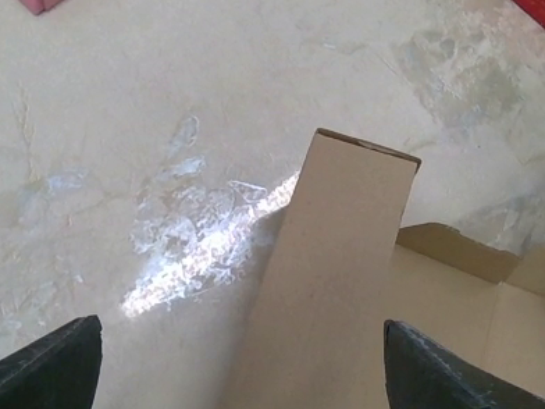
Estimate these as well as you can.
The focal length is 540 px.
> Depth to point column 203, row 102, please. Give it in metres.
The distance from the camera to point column 203, row 102 is 0.344 m.
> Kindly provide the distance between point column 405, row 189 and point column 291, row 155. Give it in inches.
Between point column 405, row 189 and point column 291, row 155, the distance is 4.6 in.
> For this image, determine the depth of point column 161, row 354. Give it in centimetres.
The z-distance from the camera to point column 161, row 354 is 29.8 cm.
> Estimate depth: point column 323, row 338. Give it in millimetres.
Seen from the camera, point column 323, row 338 lies at a depth of 221 mm.
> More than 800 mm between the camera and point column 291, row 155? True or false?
false
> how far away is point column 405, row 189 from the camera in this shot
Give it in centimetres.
The estimated depth of point column 405, row 189 from the camera is 24.1 cm.
